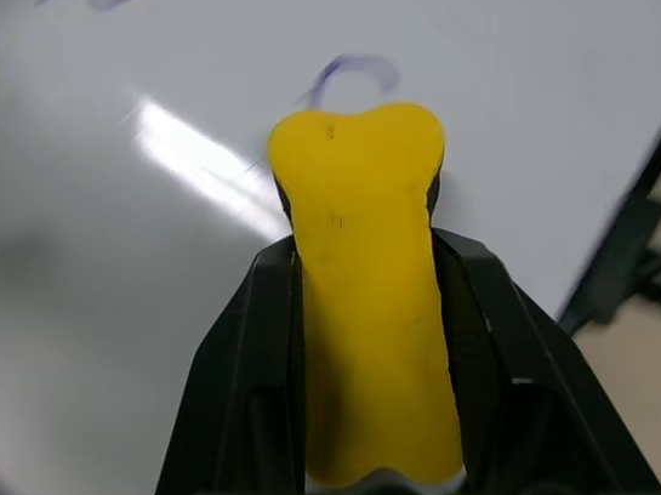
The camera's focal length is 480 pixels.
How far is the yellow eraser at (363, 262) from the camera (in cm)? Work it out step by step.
Physical span ≈ 6.7 cm
Opposite edges: (354, 114), (376, 469)
Span in the image = √((376 - 354)² + (469 - 114)²) = 356 px
Depth = focal length × physical span / span in the image = 480 × 6.7 / 356 = 9.0 cm
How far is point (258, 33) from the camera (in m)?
0.142
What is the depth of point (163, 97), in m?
0.138
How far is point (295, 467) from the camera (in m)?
0.071
